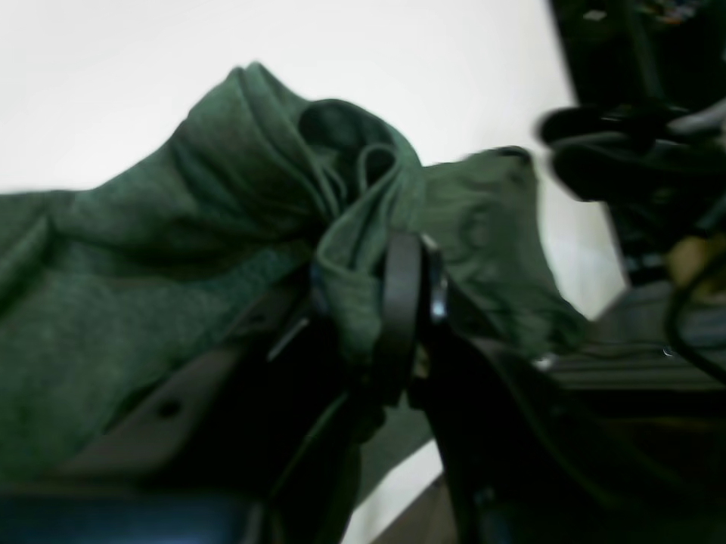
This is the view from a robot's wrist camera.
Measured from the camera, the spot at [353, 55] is 269 millimetres away.
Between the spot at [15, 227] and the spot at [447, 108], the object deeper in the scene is the spot at [447, 108].
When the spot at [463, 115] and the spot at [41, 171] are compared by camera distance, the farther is the spot at [463, 115].
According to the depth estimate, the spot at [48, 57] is 159 millimetres from the camera.
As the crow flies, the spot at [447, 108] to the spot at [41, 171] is 272 millimetres.
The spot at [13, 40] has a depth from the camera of 153 millimetres.
